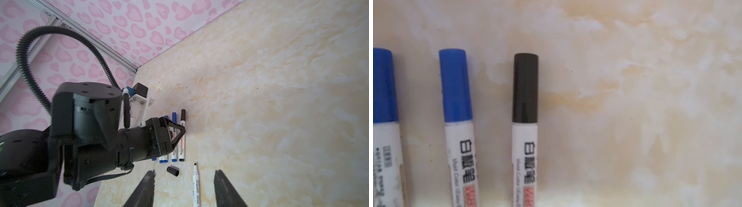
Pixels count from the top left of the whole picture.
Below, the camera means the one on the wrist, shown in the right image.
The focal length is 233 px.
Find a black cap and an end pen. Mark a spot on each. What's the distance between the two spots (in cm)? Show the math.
Black cap: at (525, 88), depth ≈ 12.1 cm
End pen: at (524, 173), depth ≈ 12.3 cm
Offset in the image plane ≈ 4.3 cm
Depth offset = 12.3 - 12.1 = 0.2 cm
Total distance = √(offset in the image plane² + depth offset²) = √(4.3² + 0.2²) = 4.3 cm
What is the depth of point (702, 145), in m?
0.148
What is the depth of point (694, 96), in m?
0.146
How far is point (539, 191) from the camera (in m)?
0.135
